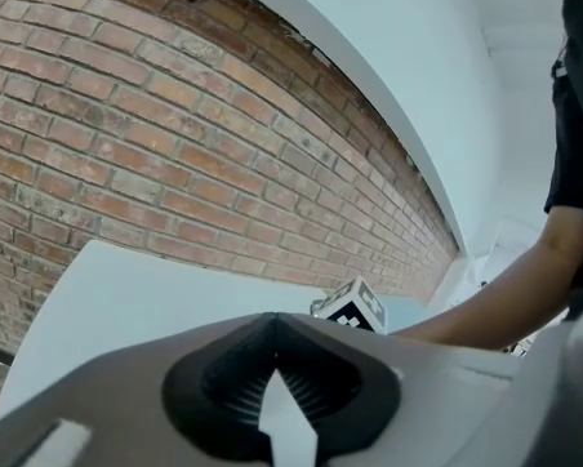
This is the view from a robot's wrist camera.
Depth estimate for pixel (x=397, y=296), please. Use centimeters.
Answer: about 138.2 centimeters
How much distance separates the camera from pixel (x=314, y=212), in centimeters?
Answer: about 63.2 centimeters
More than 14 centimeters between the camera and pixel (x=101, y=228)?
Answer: yes
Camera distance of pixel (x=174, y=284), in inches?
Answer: about 15.2 inches
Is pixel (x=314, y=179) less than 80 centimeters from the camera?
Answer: yes
